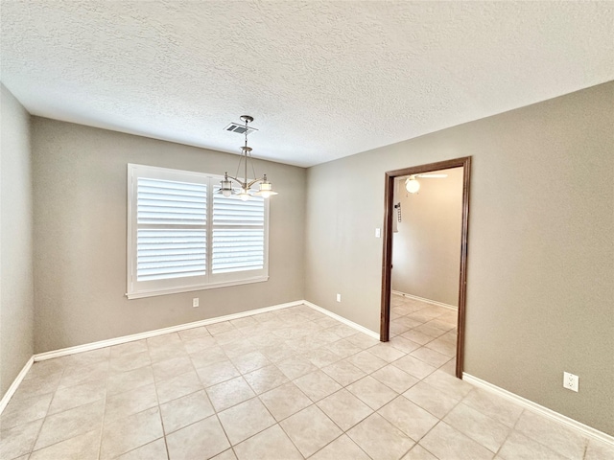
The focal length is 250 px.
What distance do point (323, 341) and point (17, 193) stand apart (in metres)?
3.50

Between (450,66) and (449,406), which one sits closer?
(450,66)

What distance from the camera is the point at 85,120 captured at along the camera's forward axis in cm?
270

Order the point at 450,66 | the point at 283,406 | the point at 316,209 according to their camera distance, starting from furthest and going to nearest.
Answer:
the point at 316,209 > the point at 283,406 > the point at 450,66

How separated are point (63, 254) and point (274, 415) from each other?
2.84 m

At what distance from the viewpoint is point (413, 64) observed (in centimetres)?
167

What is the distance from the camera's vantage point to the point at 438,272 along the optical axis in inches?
191

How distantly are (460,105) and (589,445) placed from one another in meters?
2.73

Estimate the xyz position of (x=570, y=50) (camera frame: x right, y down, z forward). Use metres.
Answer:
(1.56, -1.07, 1.49)

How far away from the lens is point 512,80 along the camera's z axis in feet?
5.93

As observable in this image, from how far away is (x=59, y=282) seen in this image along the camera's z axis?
2766 mm

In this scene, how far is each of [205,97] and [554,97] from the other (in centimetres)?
285

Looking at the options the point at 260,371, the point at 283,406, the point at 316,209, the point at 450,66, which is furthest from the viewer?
the point at 316,209

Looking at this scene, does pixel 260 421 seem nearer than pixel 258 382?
Yes

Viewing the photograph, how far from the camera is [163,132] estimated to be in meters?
3.04

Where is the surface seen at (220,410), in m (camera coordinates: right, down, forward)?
(-0.70, 1.46, 2.03)

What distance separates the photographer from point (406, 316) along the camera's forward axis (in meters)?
4.26

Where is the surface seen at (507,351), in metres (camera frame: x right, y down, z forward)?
(1.81, 1.09, 2.25)

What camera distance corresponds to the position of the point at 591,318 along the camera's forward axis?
1.85 metres

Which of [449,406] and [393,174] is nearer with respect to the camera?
[449,406]

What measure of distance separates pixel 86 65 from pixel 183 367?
9.03ft

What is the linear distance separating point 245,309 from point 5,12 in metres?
3.74

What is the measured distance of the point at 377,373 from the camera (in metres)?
2.59
